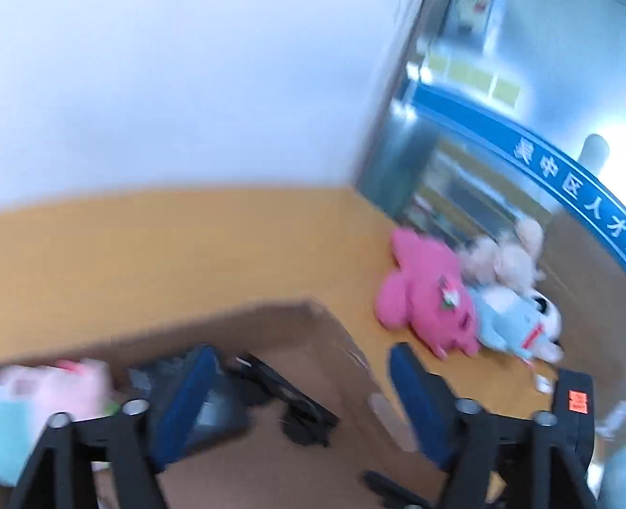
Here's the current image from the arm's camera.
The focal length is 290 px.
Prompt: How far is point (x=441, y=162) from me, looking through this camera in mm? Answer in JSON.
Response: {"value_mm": 797}

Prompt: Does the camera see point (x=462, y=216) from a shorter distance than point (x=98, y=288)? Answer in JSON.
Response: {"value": false}

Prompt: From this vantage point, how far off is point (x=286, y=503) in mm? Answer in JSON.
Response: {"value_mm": 216}

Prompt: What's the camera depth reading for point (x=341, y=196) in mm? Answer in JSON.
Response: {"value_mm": 906}

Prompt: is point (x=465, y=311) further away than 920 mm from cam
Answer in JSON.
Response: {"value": false}

